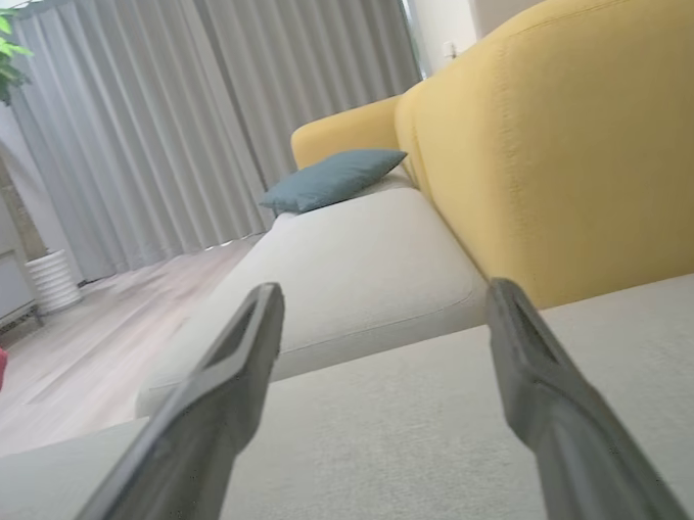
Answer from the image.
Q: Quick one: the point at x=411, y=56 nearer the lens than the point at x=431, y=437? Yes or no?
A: no
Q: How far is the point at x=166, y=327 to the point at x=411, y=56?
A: 2601 millimeters
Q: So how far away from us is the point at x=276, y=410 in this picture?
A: 461 millimeters
